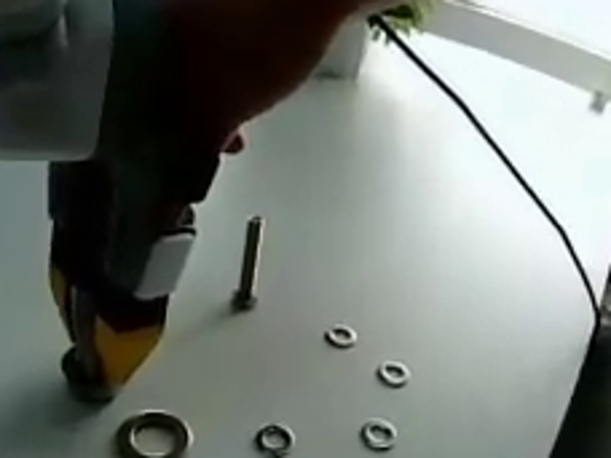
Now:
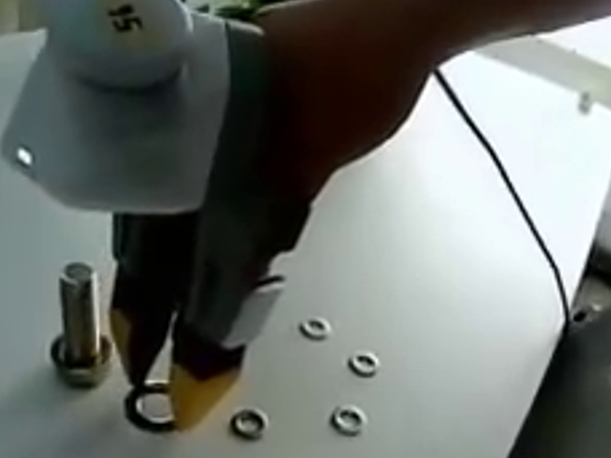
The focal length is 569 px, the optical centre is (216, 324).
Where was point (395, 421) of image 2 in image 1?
[428, 434]
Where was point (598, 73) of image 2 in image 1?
[609, 71]
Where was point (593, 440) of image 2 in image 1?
out of view
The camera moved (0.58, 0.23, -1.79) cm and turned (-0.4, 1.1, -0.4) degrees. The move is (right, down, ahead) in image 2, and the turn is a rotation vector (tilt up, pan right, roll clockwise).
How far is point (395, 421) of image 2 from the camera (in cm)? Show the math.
Same point in image 1: (428, 434)
Lens distortion: too large to triangulate
Depth ~ 30.6 cm
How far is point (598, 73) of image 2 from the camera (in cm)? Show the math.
Same point in image 1: (609, 71)
Lens distortion: too large to triangulate
Depth ~ 188.9 cm
